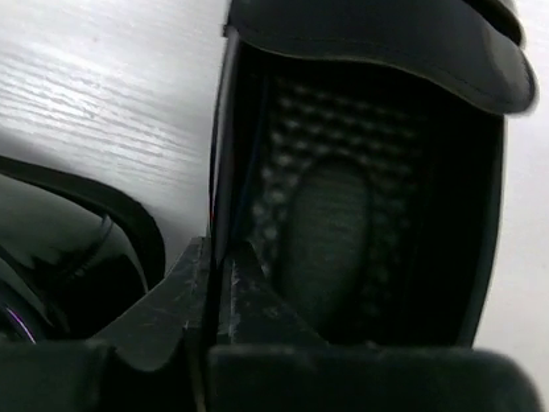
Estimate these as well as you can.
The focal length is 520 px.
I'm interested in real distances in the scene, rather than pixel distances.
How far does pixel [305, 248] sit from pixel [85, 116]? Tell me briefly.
They're about 10.1 centimetres apart.
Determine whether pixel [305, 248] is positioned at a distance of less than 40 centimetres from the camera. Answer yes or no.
yes
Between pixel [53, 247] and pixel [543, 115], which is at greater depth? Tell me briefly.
Pixel [543, 115].
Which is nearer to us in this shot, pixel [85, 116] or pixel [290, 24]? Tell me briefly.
I'd say pixel [290, 24].
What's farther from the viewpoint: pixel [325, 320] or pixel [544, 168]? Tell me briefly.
I think pixel [544, 168].
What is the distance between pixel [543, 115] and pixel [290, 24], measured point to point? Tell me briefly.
They're about 13.8 centimetres apart.
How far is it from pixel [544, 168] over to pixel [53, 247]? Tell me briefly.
Roughly 19.7 centimetres in a straight line.
